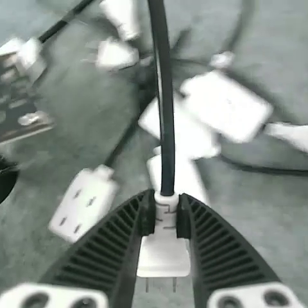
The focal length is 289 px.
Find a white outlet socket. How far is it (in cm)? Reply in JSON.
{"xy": [83, 201], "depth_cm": 20.7}
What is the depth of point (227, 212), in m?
0.221
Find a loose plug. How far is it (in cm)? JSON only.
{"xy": [302, 134], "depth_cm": 21.3}
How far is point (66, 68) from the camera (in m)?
0.238
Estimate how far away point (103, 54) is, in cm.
22.6
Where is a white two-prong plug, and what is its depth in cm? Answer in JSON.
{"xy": [162, 253], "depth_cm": 13.0}
